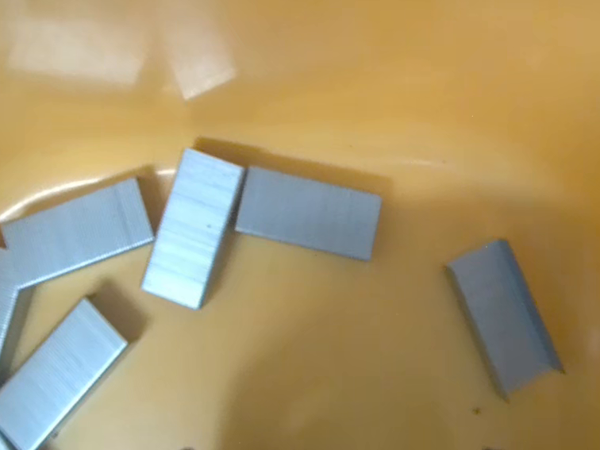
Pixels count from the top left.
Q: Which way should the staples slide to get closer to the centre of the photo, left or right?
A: right
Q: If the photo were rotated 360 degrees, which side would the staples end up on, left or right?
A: left
